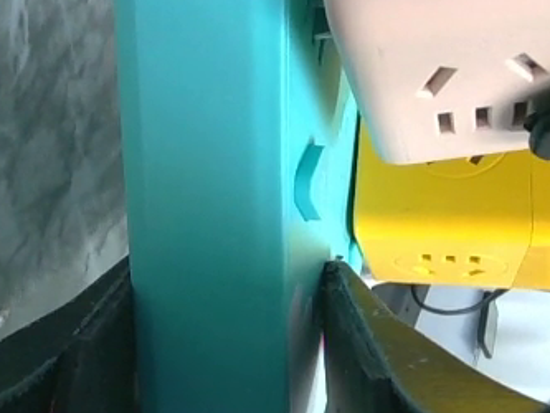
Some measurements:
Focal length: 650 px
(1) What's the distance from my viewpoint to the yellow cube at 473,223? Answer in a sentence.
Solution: The yellow cube at 473,223 appears at a camera distance of 16.2 cm.
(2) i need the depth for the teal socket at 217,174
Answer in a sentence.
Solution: The camera is separated from the teal socket at 217,174 by 10.6 cm.
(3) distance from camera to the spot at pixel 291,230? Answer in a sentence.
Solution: In this image, the depth of the spot at pixel 291,230 is roughly 11.1 cm.
